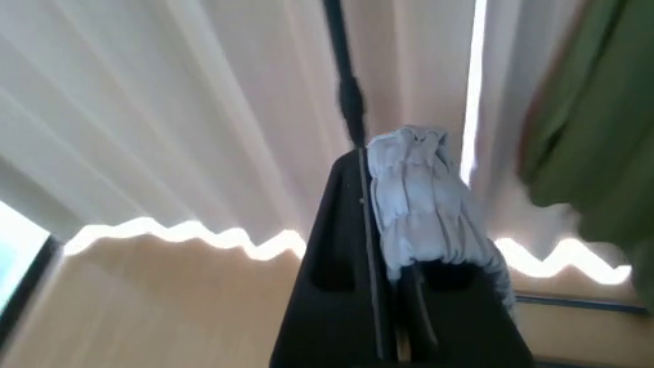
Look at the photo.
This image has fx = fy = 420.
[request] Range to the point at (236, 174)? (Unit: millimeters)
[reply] Roughly 1121 millimeters
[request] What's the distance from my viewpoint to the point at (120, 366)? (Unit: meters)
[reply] Roughly 1.315 meters
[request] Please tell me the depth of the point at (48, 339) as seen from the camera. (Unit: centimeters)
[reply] Roughly 141.6 centimeters
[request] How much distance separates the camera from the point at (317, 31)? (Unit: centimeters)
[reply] Roughly 68.7 centimeters
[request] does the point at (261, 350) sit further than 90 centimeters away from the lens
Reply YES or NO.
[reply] YES
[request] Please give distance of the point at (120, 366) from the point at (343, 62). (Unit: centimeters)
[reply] Roughly 127.1 centimeters
